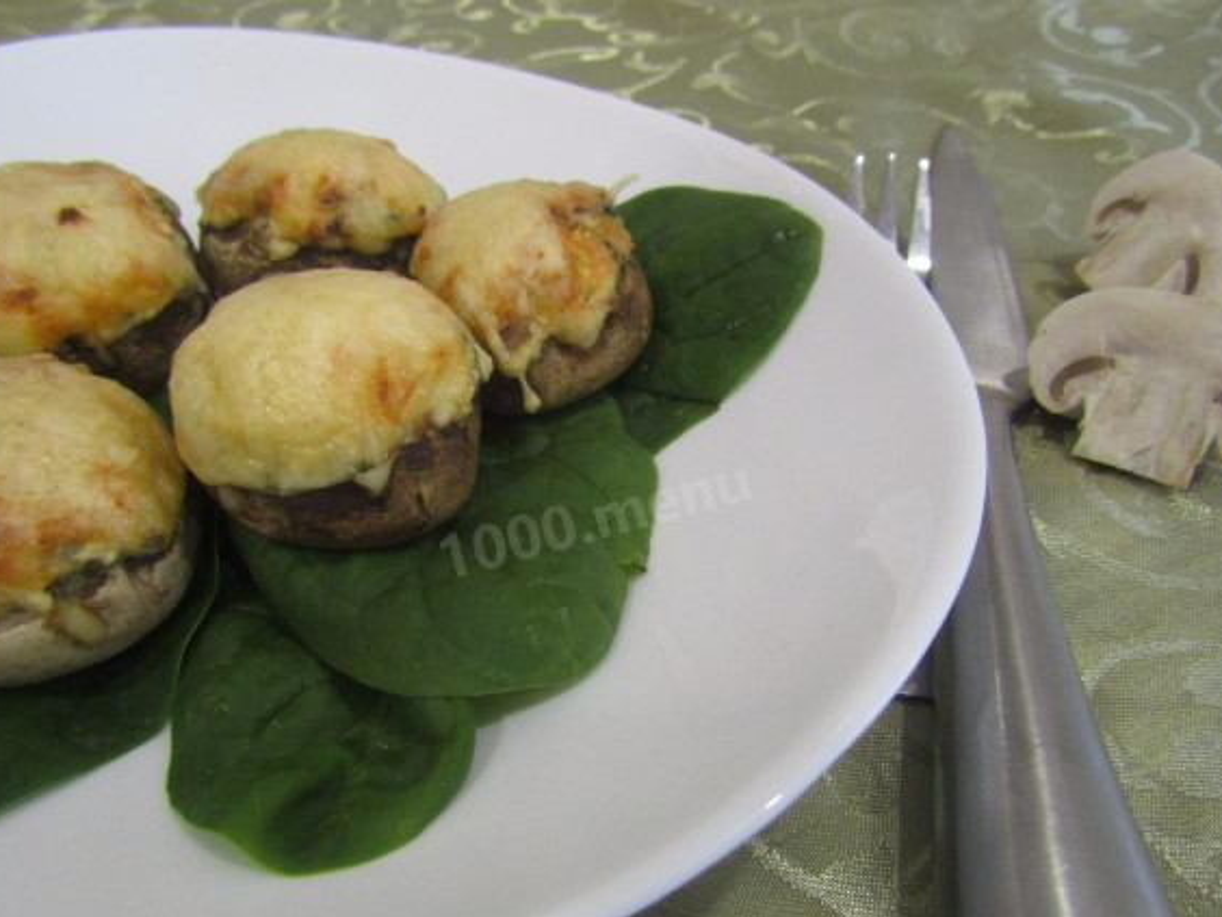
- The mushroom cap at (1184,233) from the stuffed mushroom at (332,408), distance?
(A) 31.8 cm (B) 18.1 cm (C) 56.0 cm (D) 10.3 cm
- B
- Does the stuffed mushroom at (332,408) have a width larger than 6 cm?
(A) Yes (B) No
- B
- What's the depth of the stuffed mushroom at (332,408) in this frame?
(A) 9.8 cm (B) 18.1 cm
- B
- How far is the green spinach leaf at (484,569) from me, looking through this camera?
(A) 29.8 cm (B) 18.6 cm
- B
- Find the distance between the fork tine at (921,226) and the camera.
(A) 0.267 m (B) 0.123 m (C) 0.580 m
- A
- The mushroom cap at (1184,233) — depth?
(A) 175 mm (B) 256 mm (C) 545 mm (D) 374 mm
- B
